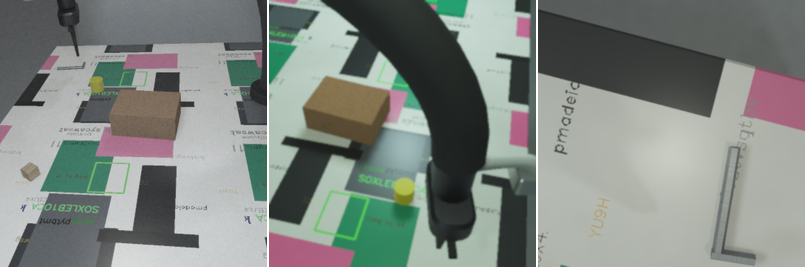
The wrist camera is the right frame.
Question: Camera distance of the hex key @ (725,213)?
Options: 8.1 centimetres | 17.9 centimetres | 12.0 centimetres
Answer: 17.9 centimetres

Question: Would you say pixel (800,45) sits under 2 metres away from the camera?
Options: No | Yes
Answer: Yes

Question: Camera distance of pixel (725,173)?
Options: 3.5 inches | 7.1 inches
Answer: 7.1 inches

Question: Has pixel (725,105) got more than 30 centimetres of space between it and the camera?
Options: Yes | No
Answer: No

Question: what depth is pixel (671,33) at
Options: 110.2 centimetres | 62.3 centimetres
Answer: 110.2 centimetres

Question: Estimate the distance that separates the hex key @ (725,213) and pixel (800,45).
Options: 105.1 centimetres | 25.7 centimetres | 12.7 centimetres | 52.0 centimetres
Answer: 105.1 centimetres

